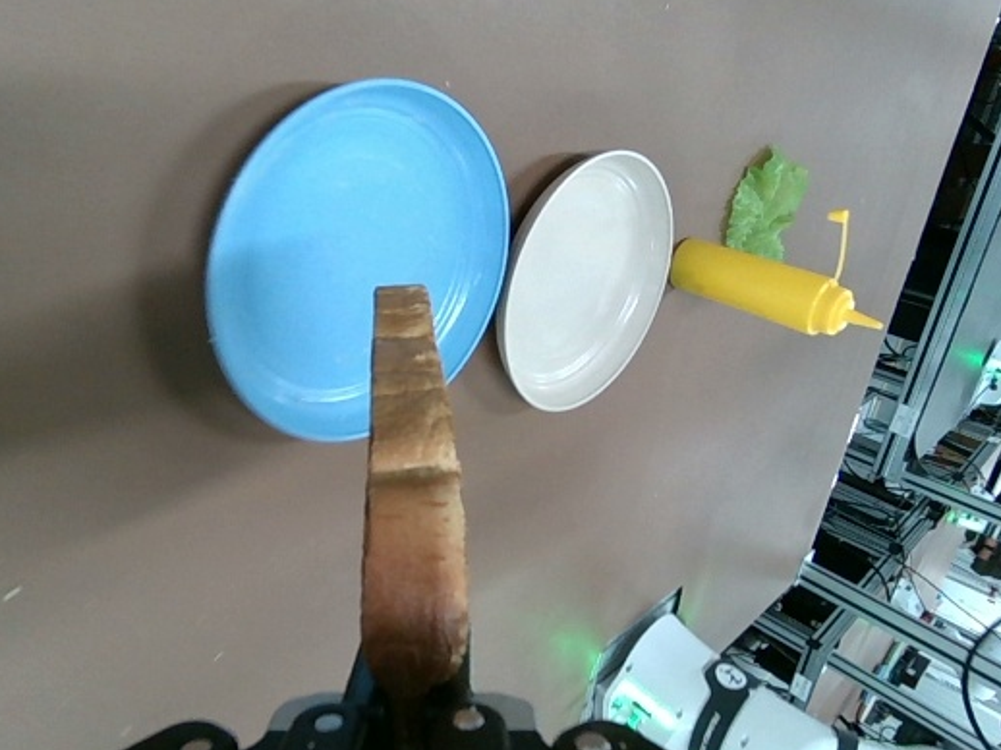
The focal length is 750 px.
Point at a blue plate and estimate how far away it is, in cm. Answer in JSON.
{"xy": [371, 188], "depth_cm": 41.3}
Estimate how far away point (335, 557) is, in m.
0.51
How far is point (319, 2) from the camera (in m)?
0.36
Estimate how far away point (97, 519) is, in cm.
37.5
